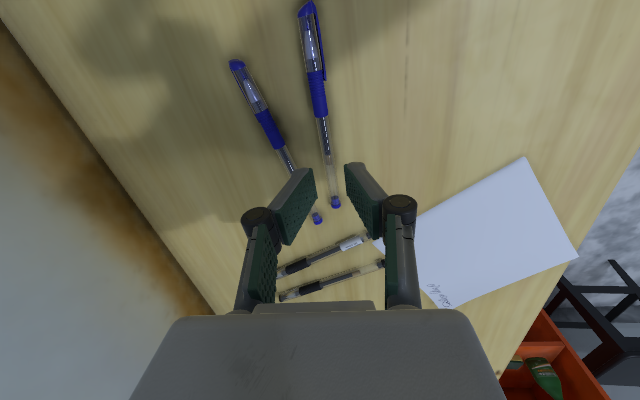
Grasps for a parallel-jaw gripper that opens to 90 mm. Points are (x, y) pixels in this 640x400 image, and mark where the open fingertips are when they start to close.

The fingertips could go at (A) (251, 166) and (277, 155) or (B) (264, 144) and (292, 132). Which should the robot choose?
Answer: B

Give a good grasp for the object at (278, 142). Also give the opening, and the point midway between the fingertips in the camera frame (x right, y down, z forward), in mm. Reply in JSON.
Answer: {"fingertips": [[257, 135], [278, 104]], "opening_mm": 31, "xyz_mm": [-41, -62, 186]}

